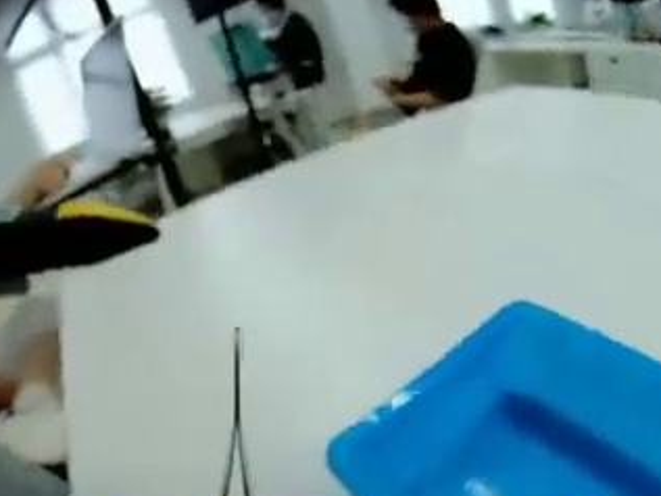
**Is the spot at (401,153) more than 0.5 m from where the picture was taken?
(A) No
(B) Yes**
(B)

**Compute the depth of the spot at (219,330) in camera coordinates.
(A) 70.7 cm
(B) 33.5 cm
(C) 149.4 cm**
(B)

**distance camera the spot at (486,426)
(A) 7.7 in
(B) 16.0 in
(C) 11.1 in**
(A)

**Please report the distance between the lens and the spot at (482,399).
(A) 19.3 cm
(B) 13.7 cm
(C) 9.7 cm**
(A)

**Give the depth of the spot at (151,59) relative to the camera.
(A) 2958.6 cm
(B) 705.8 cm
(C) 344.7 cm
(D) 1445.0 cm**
(C)

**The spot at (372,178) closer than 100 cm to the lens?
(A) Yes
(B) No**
(A)

